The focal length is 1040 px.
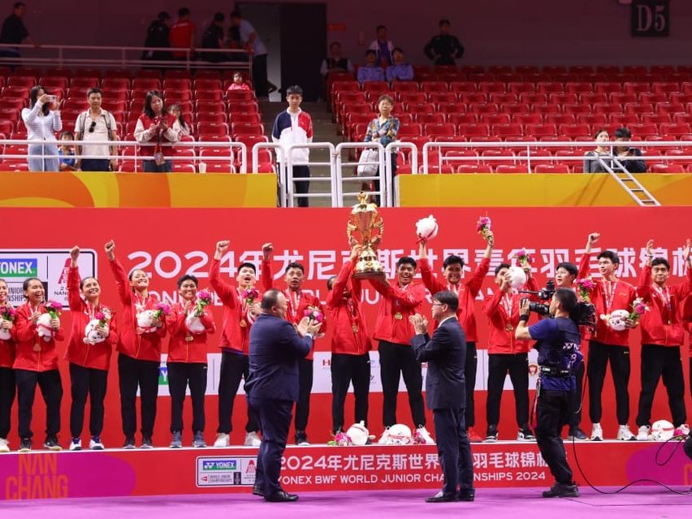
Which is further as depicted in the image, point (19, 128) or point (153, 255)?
point (19, 128)

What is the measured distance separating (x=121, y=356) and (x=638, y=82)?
1123cm

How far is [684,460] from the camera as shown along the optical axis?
8766 mm

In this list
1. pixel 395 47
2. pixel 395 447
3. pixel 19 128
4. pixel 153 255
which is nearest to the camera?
pixel 395 447

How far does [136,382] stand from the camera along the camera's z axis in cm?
906

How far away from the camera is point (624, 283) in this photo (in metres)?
9.57

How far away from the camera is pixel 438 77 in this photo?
17131 mm

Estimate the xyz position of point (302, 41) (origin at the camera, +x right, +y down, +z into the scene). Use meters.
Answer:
(-0.77, -3.83, 18.43)

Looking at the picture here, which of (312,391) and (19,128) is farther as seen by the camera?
(19,128)

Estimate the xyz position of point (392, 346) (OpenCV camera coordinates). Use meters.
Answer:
(0.42, 0.77, 9.29)

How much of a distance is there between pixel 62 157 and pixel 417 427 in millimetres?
4505

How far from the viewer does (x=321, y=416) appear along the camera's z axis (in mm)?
10393

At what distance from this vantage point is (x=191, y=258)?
410 inches

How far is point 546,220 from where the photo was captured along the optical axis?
422 inches

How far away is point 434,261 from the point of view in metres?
10.6

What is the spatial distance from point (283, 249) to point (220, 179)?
3.59 ft

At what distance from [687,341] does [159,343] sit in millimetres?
5374

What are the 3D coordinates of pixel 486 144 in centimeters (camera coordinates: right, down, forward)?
(149, -121, 1106)

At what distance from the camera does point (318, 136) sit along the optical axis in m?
16.0

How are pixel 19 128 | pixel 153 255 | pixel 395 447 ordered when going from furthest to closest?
pixel 19 128 → pixel 153 255 → pixel 395 447

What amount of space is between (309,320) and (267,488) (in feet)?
4.36

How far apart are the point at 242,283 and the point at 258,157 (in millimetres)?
4198

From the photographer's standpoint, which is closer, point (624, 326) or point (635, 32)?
point (624, 326)
